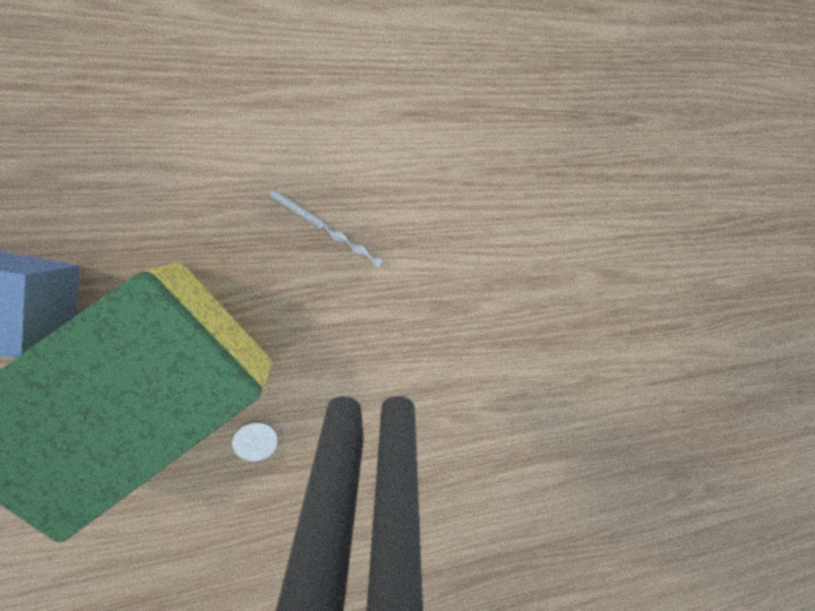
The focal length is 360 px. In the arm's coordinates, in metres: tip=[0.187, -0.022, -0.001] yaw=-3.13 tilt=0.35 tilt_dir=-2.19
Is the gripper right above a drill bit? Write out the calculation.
Drill bit: pixel (320, 225)
Spot straight below the gripper: (354, 348)
Gap right in the picture: about -0.013 m
Gap up in the picture: about 0.060 m
Picture right, in the arm's axes = (cos(yaw), sin(yaw)) = (cos(-3.13), sin(-3.13)) = (-1.000, -0.012)
Picture up, in the arm's axes = (-sin(yaw), cos(yaw)) = (0.012, -1.000)
Move = gap right * picture right + gap up * picture up = -0.013 * (-1.000, -0.012) + 0.060 * (0.012, -1.000) = (0.014, -0.060) m
New position = tip + move = (0.187, -0.022) + (0.014, -0.060) = (0.201, -0.082) m
Length of the move = sqrt(0.014^2 + (-0.060)^2) = 0.062 m
Lined up (within 0.02 m)? 0.062 >= 0.02, so no
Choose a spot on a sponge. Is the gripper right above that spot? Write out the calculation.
Sponge: pixel (120, 397)
Spot straight below the gripper: (354, 348)
Gap right in the picture: about -0.086 m
Gap up in the picture: about 0.001 m
Picture right, in the arm's axes = (cos(yaw), sin(yaw)) = (cos(-3.13), sin(-3.13)) = (-1.000, -0.012)
Picture up, in the arm's axes = (-sin(yaw), cos(yaw)) = (0.012, -1.000)
Move = gap right * picture right + gap up * picture up = -0.086 * (-1.000, -0.012) + 0.001 * (0.012, -1.000) = (0.086, 0.000) m
New position = tip + move = (0.187, -0.022) + (0.086, 0.000) = (0.273, -0.022) m
Length of the move = sqrt(0.086^2 + 0.000^2) = 0.086 m
Lined up (within 0.02 m)? 0.086 >= 0.02, so no
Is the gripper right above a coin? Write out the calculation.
Coin: pixel (255, 440)
Spot straight below the gripper: (354, 348)
Gap right in the picture: about -0.051 m
Gap up in the picture: about -0.043 m
Picture right, in the arm's axes = (cos(yaw), sin(yaw)) = (cos(-3.13), sin(-3.13)) = (-1.000, -0.012)
Picture up, in the arm's axes = (-sin(yaw), cos(yaw)) = (0.012, -1.000)
Move = gap right * picture right + gap up * picture up = -0.051 * (-1.000, -0.012) + (-0.043) * (0.012, -1.000) = (0.050, 0.044) m
New position = tip + move = (0.187, -0.022) + (0.050, 0.044) = (0.237, 0.022) m
Length of the move = sqrt(0.050^2 + 0.044^2) = 0.067 m
Lined up (within 0.02 m)? 0.067 >= 0.02, so no
